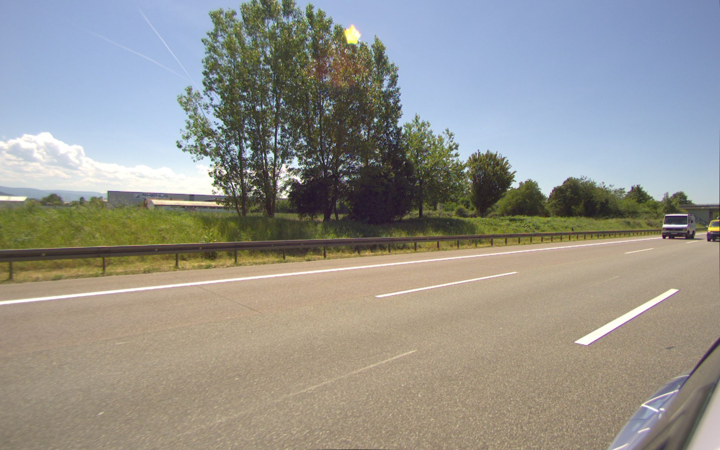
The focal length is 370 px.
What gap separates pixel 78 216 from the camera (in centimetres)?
1433

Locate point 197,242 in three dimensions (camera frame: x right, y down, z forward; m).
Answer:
(-6.23, 0.84, 14.67)

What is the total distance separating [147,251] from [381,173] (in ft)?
52.6

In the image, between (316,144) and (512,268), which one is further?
(316,144)

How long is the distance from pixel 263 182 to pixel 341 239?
35.3 feet

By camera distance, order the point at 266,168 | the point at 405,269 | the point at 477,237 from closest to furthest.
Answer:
the point at 405,269, the point at 477,237, the point at 266,168

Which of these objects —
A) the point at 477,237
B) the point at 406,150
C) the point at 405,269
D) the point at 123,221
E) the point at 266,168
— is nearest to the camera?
the point at 405,269

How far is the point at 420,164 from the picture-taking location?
3115 centimetres

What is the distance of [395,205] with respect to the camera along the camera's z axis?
27.3m

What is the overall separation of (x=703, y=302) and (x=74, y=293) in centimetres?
1225

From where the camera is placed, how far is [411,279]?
952cm

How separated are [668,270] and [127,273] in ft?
52.9

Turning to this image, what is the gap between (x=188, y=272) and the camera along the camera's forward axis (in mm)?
10921

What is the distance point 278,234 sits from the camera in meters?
17.7

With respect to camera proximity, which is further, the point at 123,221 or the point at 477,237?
the point at 477,237

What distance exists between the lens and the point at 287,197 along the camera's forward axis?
23.7 m

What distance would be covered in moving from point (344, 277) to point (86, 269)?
26.0ft

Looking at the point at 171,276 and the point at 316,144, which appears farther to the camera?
the point at 316,144

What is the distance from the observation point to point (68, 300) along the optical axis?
7017mm

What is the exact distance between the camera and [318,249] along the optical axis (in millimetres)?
17801

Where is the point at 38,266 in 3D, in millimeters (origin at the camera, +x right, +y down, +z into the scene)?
(-9606, 1341, 11291)

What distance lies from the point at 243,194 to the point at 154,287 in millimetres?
14762

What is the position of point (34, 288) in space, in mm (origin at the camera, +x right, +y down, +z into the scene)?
(-7113, 1443, 8256)
